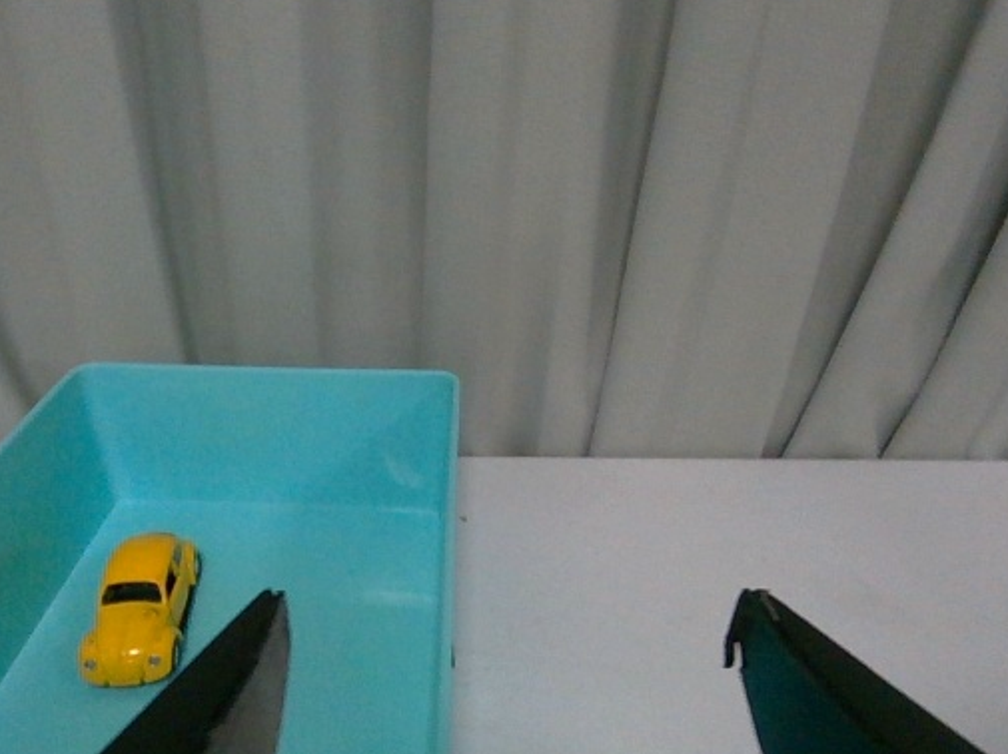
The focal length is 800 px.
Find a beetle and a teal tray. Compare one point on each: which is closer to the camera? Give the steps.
Beetle: pixel (142, 611), depth ≈ 40.2 cm
Teal tray: pixel (390, 411), depth ≈ 49.4 cm
Comparison: 40.2 < 49.4
Closer to the camera: beetle
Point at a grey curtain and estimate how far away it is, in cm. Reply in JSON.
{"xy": [587, 178], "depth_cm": 47.0}
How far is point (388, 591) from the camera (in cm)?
46.8
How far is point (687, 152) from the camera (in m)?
0.450
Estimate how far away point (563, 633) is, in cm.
44.5
